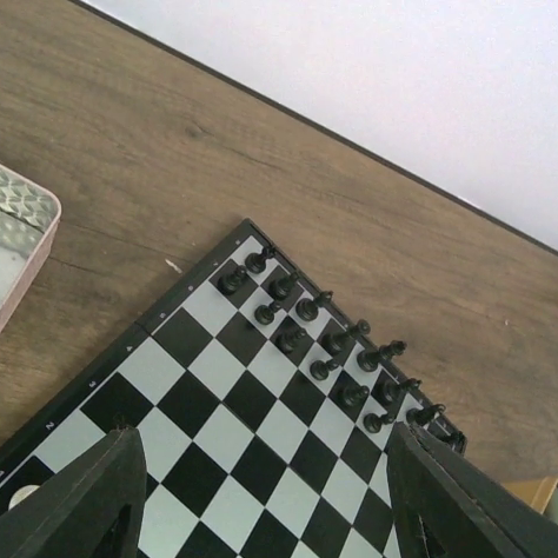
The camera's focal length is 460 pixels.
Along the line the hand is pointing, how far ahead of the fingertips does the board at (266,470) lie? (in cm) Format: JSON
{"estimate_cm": 15.2}
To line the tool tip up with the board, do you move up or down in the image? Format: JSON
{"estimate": "down"}
